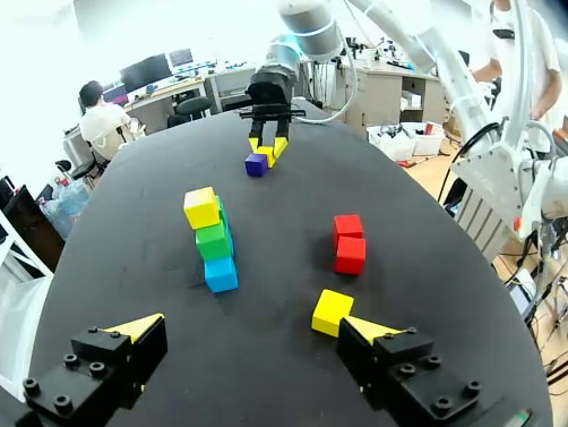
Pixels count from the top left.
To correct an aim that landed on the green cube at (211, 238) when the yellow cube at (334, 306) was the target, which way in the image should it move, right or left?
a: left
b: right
b: right
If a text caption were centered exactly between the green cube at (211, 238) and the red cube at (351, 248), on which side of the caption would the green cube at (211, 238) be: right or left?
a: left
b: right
a: left
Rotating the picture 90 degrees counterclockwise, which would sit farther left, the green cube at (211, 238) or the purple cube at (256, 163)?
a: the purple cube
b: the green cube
a: the purple cube
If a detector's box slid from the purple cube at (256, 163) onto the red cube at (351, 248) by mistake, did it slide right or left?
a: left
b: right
b: right
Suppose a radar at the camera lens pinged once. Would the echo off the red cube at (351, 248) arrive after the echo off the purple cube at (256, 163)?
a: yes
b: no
b: no
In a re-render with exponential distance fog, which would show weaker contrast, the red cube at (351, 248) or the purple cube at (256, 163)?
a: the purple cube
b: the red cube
a: the purple cube
